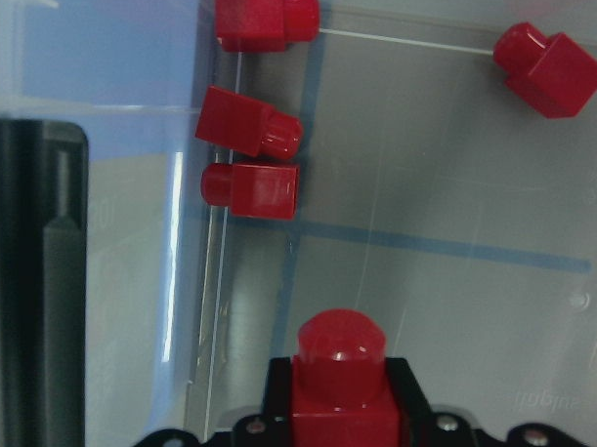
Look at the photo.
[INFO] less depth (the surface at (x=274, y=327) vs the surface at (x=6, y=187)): surface at (x=6, y=187)
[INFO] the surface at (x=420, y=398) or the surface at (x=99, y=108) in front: surface at (x=420, y=398)
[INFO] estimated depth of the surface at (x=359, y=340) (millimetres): 130
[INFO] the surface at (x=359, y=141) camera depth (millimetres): 294
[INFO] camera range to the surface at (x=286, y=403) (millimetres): 122
